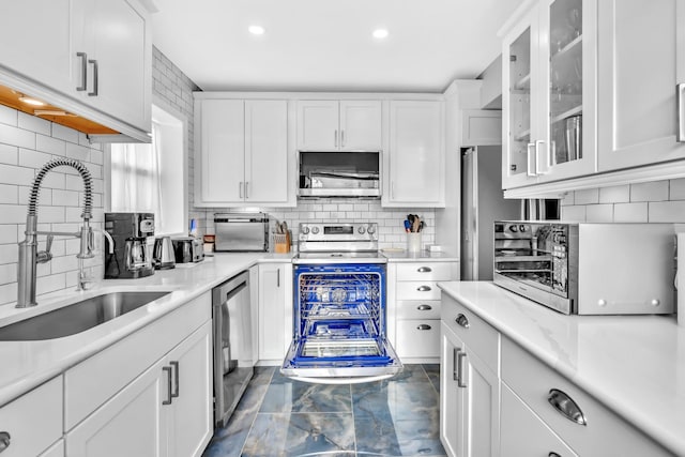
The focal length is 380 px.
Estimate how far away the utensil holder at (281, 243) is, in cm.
360.4
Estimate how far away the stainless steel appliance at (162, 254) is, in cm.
252.1
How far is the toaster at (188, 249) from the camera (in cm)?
274.6
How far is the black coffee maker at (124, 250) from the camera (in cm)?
209.8
